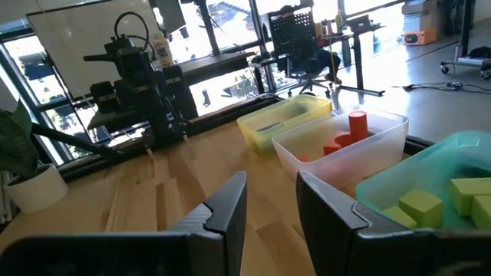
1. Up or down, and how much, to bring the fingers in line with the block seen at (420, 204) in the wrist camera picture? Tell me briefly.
Estimate: 10.4 centimetres down.
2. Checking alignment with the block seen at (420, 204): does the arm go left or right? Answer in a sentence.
The answer is right.
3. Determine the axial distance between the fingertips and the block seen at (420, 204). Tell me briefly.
12.8 centimetres or so.
